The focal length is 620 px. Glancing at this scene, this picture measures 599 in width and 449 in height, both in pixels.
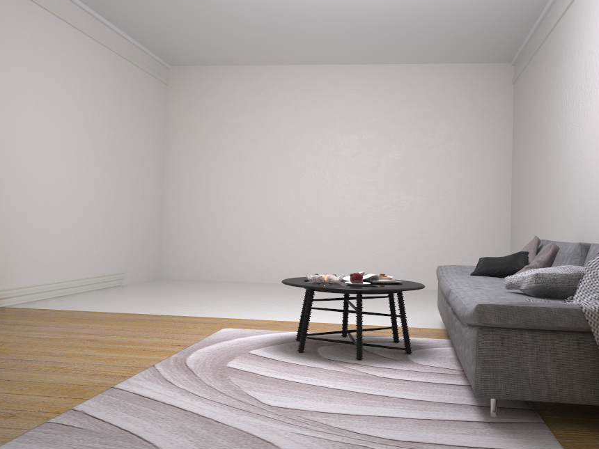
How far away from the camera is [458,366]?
11.7ft

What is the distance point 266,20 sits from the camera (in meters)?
7.15

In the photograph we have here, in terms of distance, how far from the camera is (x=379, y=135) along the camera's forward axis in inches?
347

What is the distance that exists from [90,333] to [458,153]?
5.88 meters

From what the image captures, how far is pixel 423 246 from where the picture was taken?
8.69 meters

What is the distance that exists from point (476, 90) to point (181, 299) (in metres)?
5.00

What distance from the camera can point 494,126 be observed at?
28.0ft

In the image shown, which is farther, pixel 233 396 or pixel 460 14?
pixel 460 14

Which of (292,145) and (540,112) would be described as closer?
(540,112)

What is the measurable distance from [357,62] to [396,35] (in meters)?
1.36

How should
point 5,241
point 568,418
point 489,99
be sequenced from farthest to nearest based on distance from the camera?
point 489,99 → point 5,241 → point 568,418

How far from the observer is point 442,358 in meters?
3.78

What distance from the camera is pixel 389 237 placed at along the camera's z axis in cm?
877

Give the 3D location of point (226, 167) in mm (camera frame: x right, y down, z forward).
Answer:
(-1080, -850, 9195)

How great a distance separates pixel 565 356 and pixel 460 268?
2816 millimetres

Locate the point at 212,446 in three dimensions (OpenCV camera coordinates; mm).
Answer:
(-304, 776, 2184)

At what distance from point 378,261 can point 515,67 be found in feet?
10.8

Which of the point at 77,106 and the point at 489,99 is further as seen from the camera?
the point at 489,99

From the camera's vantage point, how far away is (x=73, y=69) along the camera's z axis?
677cm

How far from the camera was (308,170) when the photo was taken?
8988 mm

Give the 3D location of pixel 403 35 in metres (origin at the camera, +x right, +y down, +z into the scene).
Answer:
(1.28, -2.32, 7.51)

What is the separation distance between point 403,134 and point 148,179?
3688 mm

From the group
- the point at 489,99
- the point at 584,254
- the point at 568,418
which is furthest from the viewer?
the point at 489,99
